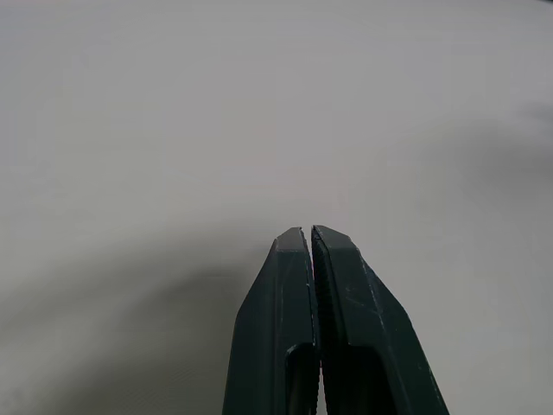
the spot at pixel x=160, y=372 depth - 8 centimetres
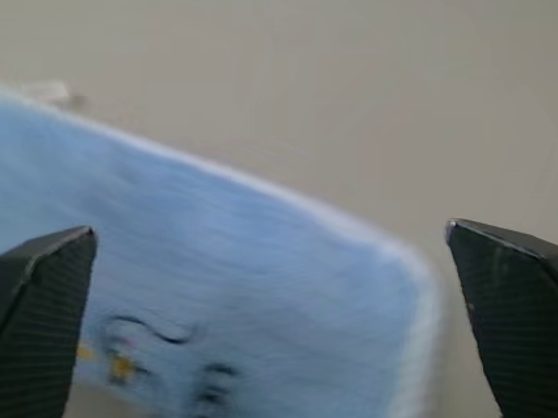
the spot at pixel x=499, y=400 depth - 9 centimetres
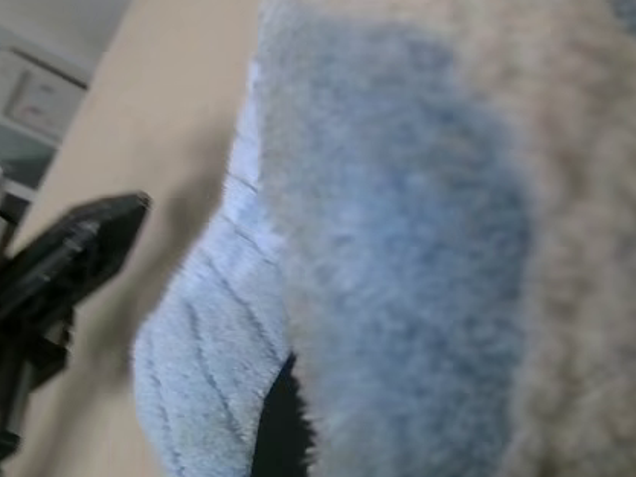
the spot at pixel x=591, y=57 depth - 6 centimetres
